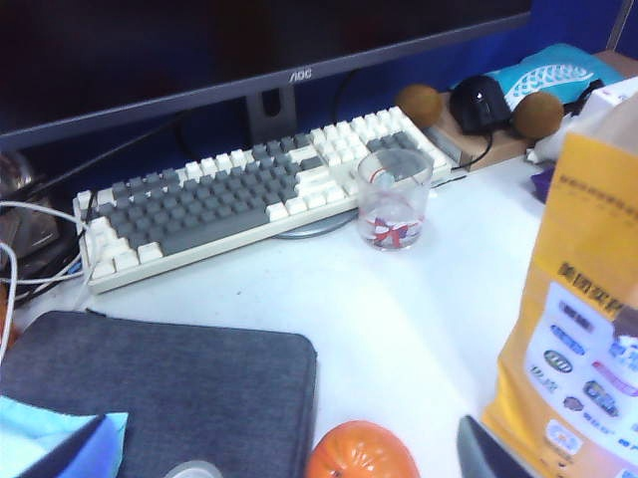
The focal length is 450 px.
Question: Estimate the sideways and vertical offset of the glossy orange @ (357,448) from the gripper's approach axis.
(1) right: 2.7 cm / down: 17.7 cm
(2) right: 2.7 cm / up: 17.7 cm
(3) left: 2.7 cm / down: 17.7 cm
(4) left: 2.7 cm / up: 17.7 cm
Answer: (1) right: 2.7 cm / down: 17.7 cm

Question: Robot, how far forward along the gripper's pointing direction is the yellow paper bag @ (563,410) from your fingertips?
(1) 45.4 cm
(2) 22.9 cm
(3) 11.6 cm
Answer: (3) 11.6 cm

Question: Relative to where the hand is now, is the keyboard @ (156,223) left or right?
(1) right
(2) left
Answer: (2) left

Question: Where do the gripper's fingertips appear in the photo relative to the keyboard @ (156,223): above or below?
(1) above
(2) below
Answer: (2) below

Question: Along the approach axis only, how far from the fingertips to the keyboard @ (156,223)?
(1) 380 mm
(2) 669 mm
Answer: (1) 380 mm

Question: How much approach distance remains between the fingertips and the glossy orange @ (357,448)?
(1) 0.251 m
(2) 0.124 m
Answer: (2) 0.124 m

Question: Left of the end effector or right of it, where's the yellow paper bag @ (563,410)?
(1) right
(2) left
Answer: (1) right

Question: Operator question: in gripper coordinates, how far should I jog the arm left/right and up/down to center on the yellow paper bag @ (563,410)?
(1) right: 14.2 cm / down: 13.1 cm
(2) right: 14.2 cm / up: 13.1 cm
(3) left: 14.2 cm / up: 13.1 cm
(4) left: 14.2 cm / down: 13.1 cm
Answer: (1) right: 14.2 cm / down: 13.1 cm

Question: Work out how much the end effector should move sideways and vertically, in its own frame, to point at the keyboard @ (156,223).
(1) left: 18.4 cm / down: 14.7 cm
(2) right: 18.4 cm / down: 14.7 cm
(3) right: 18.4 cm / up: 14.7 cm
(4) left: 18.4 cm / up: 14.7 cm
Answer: (1) left: 18.4 cm / down: 14.7 cm

